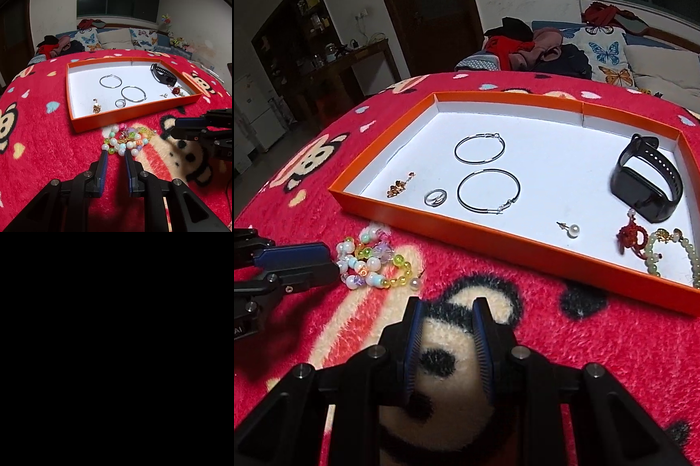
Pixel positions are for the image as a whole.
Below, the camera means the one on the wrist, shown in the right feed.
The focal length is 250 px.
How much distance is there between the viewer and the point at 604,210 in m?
0.16

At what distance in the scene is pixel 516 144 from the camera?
22.6cm

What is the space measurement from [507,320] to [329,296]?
4.98 inches

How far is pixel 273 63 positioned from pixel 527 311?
492.8 centimetres

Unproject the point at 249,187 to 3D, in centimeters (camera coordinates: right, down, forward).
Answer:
(-278.8, -64.0, 224.6)

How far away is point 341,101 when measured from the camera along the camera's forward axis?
177.5 centimetres

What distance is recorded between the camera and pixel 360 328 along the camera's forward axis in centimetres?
13.8

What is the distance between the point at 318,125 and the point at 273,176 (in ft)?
8.52

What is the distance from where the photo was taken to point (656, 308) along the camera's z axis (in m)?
0.11

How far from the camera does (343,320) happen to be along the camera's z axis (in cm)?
14.3

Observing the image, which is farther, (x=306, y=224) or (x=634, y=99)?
(x=634, y=99)

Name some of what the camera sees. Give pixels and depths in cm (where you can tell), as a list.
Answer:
- pale green bead bracelet [690, 258]
- black watch band [646, 185]
- pearl stud [572, 231]: 15.5 cm

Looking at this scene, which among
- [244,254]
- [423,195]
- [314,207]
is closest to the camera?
[244,254]

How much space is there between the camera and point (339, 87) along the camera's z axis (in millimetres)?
1639

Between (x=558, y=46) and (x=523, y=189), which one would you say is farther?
(x=558, y=46)

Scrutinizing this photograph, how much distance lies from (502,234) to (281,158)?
11.307 ft

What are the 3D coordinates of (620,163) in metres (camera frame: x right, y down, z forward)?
(0.120, -0.054, 0.161)

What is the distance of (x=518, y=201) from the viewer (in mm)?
180
